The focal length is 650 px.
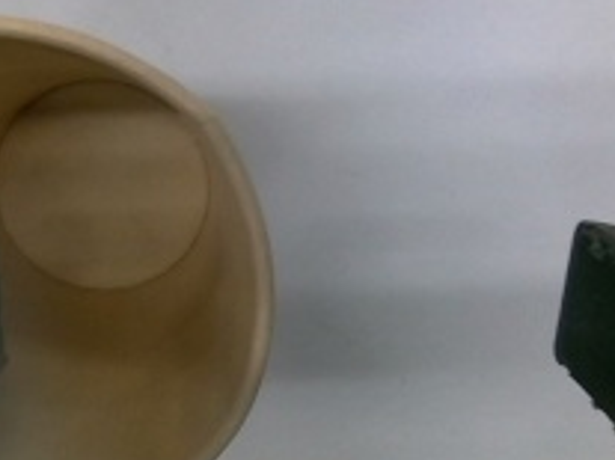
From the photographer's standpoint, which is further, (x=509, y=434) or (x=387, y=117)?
(x=509, y=434)

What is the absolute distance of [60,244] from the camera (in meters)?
0.157

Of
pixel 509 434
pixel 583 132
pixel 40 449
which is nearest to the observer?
pixel 40 449

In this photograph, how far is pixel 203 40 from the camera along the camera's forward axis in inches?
5.95

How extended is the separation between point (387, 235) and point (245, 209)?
9.3 centimetres

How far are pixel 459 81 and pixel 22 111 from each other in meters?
0.106

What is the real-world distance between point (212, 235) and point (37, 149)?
0.159 ft

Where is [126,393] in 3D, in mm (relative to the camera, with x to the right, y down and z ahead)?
(-34, 31, 119)

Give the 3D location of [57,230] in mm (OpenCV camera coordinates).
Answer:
(-63, 0, 156)

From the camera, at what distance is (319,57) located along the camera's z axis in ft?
0.512

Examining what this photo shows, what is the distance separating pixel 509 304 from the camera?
179 mm

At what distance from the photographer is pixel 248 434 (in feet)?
0.591

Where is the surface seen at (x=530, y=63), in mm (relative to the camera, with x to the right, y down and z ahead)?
(53, -40, 163)

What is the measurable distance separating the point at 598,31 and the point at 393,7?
50mm

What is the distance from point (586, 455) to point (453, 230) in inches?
3.08

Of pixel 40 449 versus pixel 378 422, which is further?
pixel 378 422

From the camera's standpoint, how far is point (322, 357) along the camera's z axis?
0.177 metres

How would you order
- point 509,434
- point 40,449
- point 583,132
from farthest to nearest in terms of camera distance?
1. point 509,434
2. point 583,132
3. point 40,449

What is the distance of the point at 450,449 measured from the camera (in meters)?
0.189

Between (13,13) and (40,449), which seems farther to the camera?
(13,13)

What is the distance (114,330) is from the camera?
143 mm

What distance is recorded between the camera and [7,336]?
0.430ft

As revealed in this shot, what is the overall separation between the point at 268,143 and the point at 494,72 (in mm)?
57
